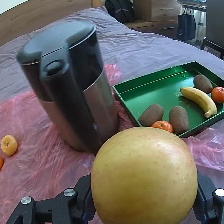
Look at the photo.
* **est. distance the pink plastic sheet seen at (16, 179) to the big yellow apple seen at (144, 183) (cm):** 35
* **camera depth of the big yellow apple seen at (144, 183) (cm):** 6
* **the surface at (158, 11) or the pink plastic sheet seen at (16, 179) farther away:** surface at (158, 11)
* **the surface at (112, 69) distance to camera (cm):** 45
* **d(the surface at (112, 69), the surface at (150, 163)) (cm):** 41
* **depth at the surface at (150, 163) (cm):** 6
